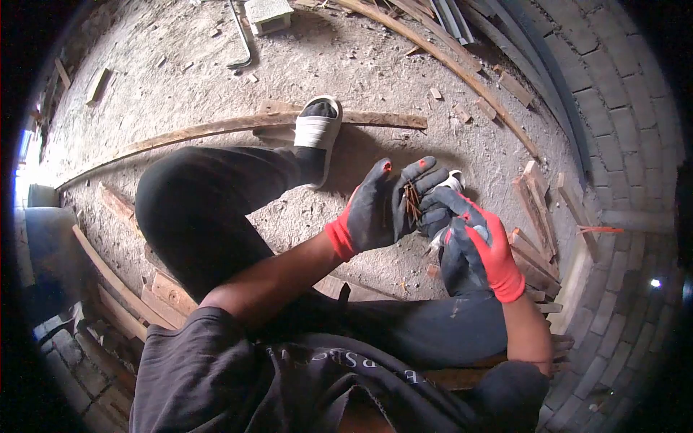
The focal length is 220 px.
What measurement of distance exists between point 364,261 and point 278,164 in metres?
0.44

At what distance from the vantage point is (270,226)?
2.198ft

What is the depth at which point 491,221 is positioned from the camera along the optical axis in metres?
0.24

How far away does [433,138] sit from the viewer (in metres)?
0.75

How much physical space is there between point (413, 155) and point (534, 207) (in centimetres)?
67.3

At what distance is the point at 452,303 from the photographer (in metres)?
0.39

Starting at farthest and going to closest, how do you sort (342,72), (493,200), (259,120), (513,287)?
1. (493,200)
2. (342,72)
3. (259,120)
4. (513,287)

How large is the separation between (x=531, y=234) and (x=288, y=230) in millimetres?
1157

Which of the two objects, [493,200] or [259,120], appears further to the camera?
[493,200]

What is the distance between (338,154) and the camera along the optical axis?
68.8cm

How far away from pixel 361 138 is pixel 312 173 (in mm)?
223

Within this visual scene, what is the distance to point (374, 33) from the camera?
0.69 meters

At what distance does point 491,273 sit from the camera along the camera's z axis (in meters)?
0.23

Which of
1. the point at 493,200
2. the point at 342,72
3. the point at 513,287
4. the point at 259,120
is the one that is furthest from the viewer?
the point at 493,200

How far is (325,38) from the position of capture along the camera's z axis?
2.163ft

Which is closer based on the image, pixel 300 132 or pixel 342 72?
pixel 300 132

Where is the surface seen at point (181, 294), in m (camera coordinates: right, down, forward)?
(-0.506, 0.227, 0.474)

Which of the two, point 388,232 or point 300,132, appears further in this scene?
point 300,132

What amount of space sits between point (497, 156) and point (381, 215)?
2.734ft

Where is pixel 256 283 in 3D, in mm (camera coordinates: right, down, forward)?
(-136, 93, 282)

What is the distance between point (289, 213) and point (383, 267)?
36.5 cm

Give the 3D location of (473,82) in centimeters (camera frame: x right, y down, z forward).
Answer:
(51.4, -58.0, 71.8)

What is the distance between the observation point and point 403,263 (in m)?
0.76
